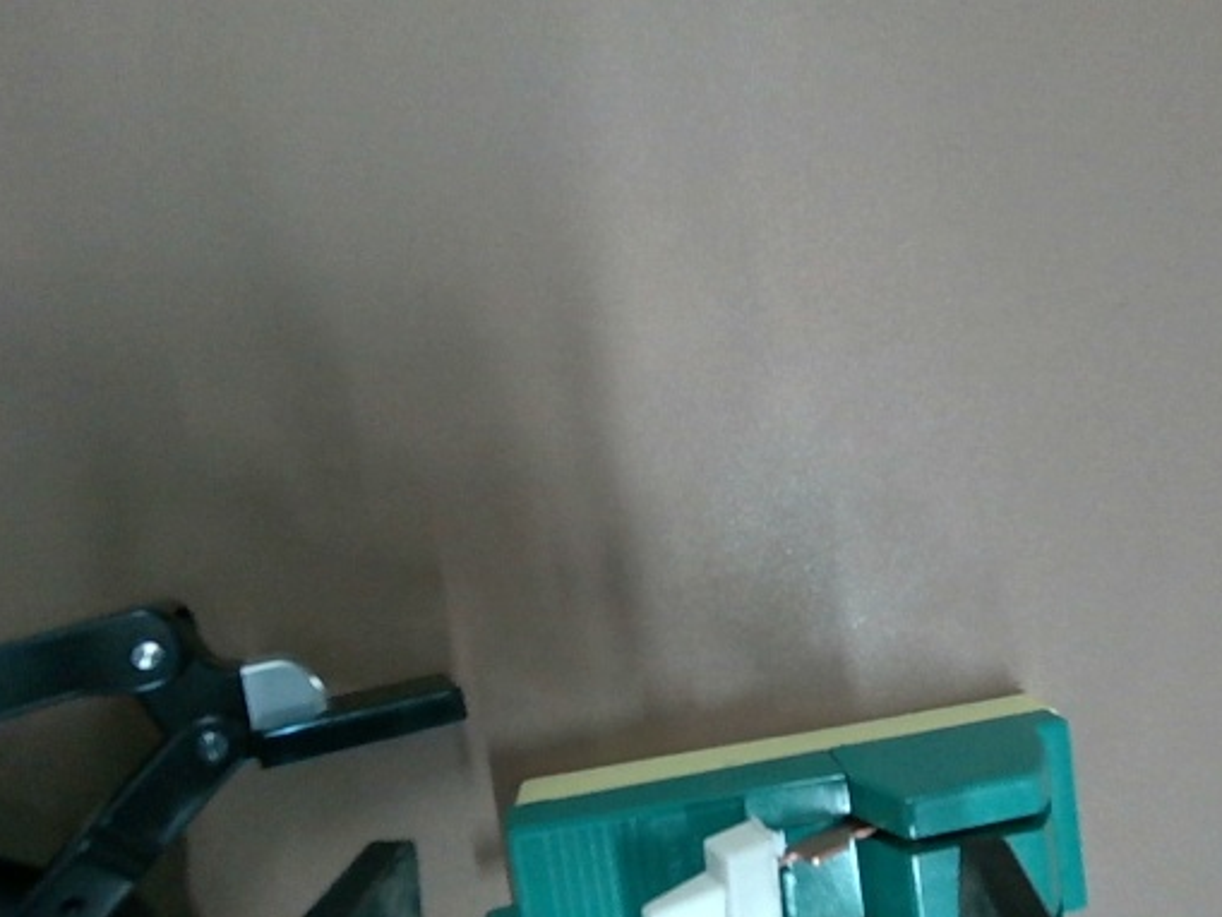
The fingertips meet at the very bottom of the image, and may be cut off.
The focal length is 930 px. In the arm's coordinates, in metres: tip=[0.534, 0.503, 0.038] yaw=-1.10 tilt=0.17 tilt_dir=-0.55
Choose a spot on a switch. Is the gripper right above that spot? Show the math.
Switch: pixel (608, 908)
Going straight down, the gripper lands at: (687, 867)
Offset right in the picture ≈ -0.014 m
Offset up in the picture ≈ -0.013 m
Picture right, in the arm's axes = (cos(yaw), sin(yaw)) = (cos(-1.10), sin(-1.10)) = (0.454, -0.891)
Picture up, in the arm's axes = (-sin(yaw), cos(yaw)) = (0.891, 0.454)
Move = offset right * picture right + offset up * picture up = -0.014 * (0.454, -0.891) + (-0.013) * (0.891, 0.454) = (-0.018, 0.007) m
Goal = tip + move = (0.534, 0.503) + (-0.018, 0.007) = (0.516, 0.510) m
Length of the move = sqrt((-0.018)^2 + 0.007^2) = 0.019 m
Lined up (within 0.02 m)? 0.019 < 0.02, so yes
